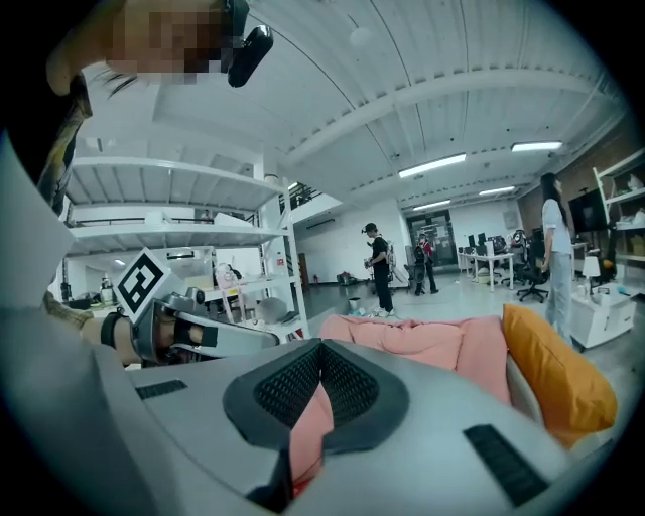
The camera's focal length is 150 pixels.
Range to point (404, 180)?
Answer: 10.3 ft.
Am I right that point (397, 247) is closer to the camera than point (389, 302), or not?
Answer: No.
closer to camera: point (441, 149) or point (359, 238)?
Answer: Point (441, 149).
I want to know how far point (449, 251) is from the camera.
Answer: 14.7 ft.
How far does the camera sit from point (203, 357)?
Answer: 0.4 ft.
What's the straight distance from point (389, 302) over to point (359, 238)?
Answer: 8.6 ft.
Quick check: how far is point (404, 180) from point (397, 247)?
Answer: 6.1 ft.
